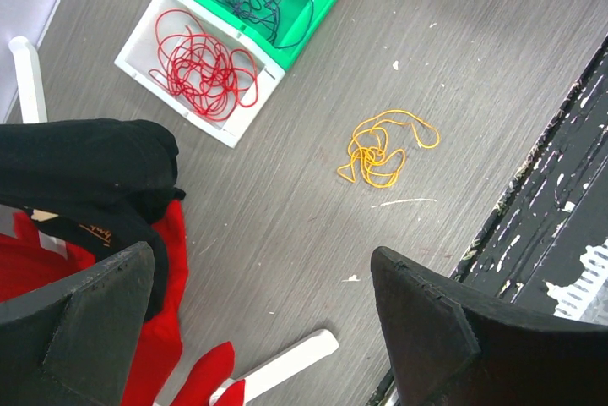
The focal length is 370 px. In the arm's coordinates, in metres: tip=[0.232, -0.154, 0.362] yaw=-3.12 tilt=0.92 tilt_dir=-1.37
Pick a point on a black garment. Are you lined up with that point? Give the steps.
Black garment: at (84, 169)
Spot straight below the gripper: (325, 224)
Offset right in the picture: about -0.134 m
Offset up in the picture: about 0.043 m
Picture right, in the arm's axes = (cos(yaw), sin(yaw)) = (cos(-3.12), sin(-3.12)) = (-1.000, -0.022)
Picture up, in the arm's axes = (-sin(yaw), cos(yaw)) = (0.022, -1.000)
Move = offset right * picture right + offset up * picture up = -0.134 * (-1.000, -0.022) + 0.043 * (0.022, -1.000) = (0.135, -0.040) m
Target = tip + move = (0.232, -0.154) + (0.135, -0.040) = (0.367, -0.194) m
Distance to move = sqrt(0.135^2 + (-0.040)^2) = 0.141 m
Lined up (within 0.02 m)? 0.141 >= 0.02, so no
